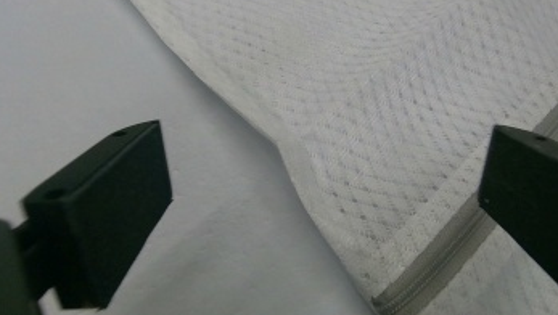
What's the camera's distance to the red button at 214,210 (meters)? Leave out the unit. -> Red button not found
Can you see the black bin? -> No
What is the Euclidean distance between the spot at 446,251 and the spot at 42,26 (meters)? Leave out the unit. -> 0.206
Where in the image do you see the zipper, and how far from the camera (in meters)? -> 476,227, 0.128m
Answer this for the image: the spot at 161,177 closer to the camera than the spot at 480,60? -> Yes
